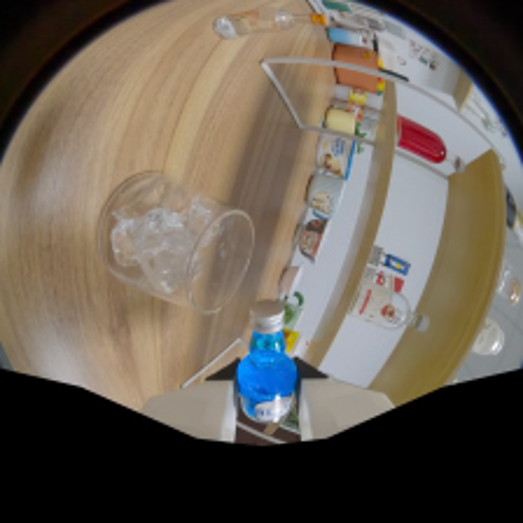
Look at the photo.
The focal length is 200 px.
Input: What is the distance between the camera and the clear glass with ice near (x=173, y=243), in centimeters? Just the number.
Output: 9.0
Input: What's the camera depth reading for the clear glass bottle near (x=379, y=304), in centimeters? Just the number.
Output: 16.0
